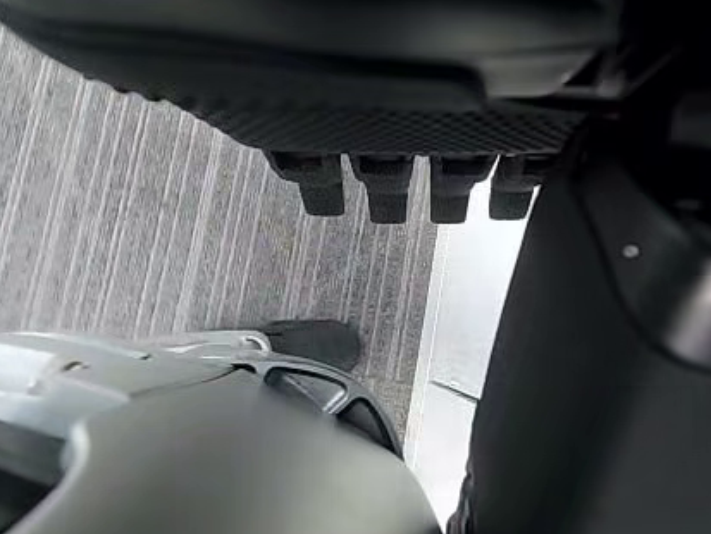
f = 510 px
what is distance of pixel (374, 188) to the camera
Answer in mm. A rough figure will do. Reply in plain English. Looks like 114 millimeters.
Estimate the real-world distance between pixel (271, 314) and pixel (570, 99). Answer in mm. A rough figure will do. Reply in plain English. It's about 582 millimeters.
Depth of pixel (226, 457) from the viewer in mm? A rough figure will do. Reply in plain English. The camera is 84 millimeters from pixel (226, 457).
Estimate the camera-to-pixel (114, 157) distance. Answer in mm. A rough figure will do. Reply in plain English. That's 630 millimeters.
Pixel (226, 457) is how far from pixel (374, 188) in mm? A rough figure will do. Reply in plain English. About 61 millimeters, straight-line.
